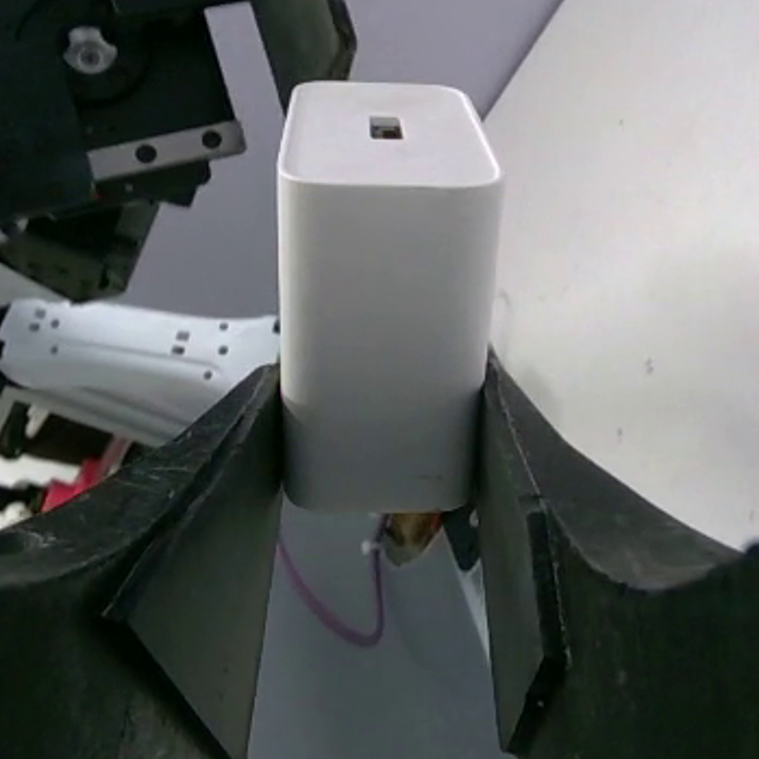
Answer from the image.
- length estimate for the white cube socket adapter (centimetres): 6.9
- the white cube socket adapter physical width (centimetres): 3.0
